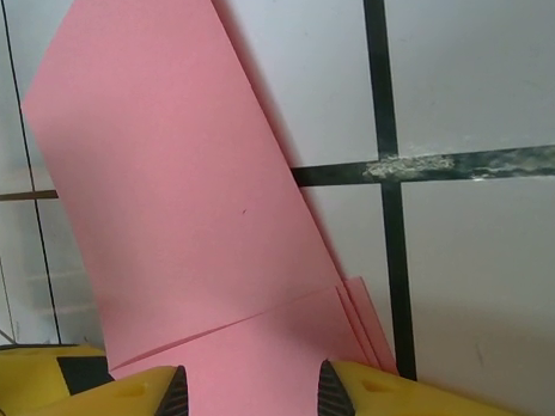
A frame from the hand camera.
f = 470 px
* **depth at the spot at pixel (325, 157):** 9.2cm
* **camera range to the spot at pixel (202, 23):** 11.0cm
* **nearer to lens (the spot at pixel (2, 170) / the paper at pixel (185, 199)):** the paper at pixel (185, 199)
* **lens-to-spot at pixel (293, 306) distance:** 10.0cm
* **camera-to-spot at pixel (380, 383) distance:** 8.1cm
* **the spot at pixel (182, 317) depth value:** 13.2cm
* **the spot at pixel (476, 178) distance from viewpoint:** 7.2cm
